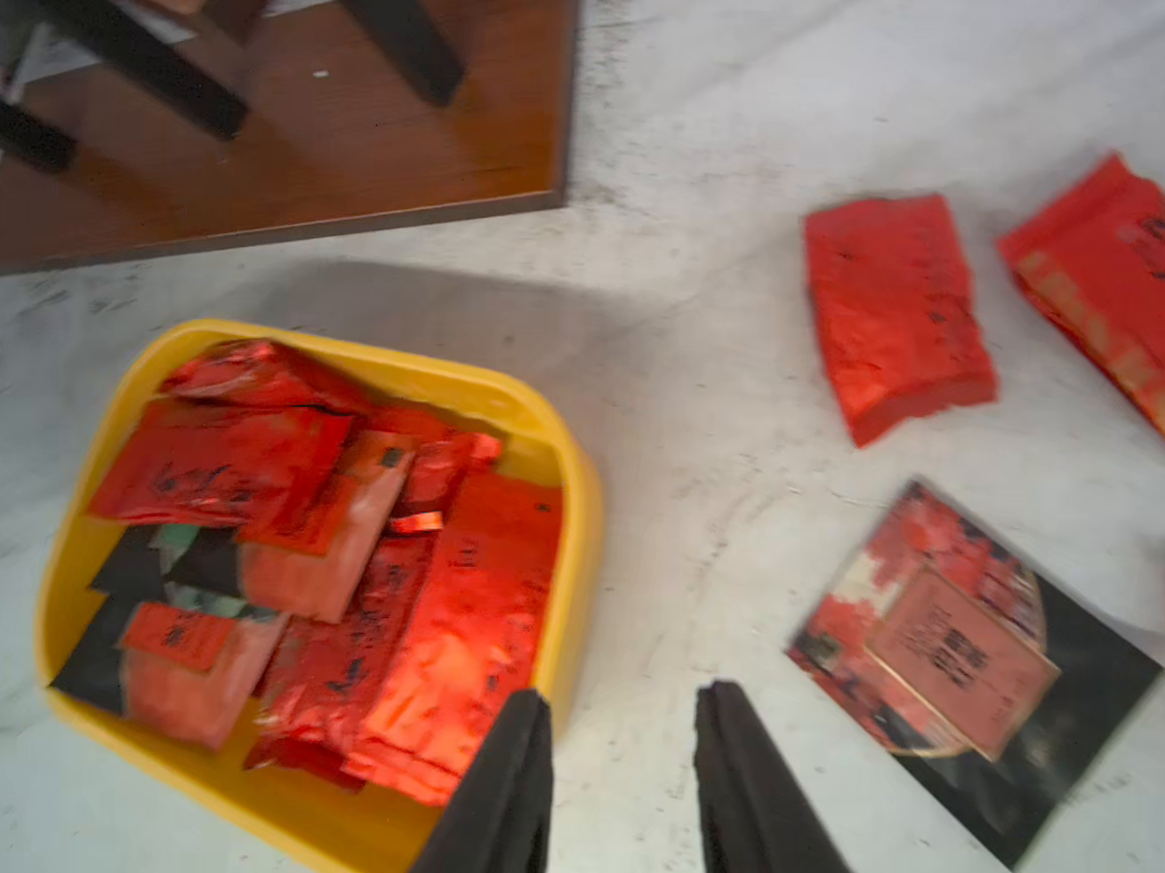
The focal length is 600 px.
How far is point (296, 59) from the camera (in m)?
0.379
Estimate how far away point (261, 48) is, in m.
0.391
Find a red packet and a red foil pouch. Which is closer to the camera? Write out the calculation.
Red packet: pixel (1123, 272), depth ≈ 21.7 cm
Red foil pouch: pixel (252, 372), depth ≈ 25.4 cm
Comparison: 21.7 < 25.4
Closer to the camera: red packet
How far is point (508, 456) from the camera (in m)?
0.283
